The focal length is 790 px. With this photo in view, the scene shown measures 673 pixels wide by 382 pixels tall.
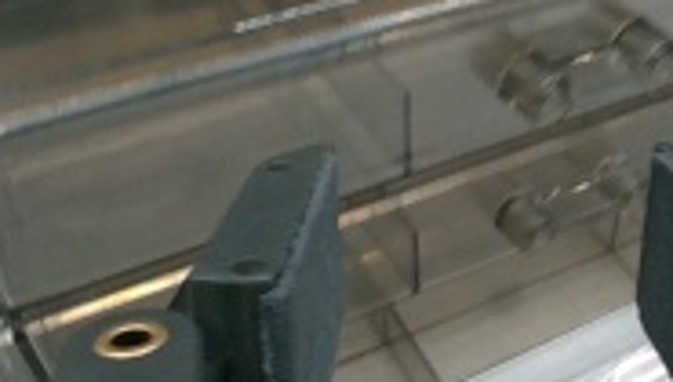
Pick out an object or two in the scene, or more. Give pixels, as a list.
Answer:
- smoky clear drawer box (394,45)

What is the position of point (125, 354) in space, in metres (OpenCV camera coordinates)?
(-0.020, 0.016, 0.077)

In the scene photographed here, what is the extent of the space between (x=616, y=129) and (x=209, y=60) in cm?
9.2

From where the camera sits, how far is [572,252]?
0.21 m

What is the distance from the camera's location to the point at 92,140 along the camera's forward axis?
0.395 ft

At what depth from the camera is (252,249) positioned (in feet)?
0.28

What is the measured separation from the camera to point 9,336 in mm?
134

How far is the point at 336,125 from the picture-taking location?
137mm

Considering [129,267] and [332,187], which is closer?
[332,187]

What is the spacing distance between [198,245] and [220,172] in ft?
0.04

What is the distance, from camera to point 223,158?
13.1 cm

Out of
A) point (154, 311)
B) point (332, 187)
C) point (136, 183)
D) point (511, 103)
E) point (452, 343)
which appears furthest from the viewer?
point (452, 343)

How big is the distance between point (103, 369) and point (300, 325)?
2.0cm

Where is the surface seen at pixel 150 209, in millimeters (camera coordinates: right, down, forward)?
(-29, 3, 132)

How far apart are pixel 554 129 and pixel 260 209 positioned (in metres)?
0.09

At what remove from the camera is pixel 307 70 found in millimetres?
127

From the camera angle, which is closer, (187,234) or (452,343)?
(187,234)

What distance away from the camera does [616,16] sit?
0.485ft
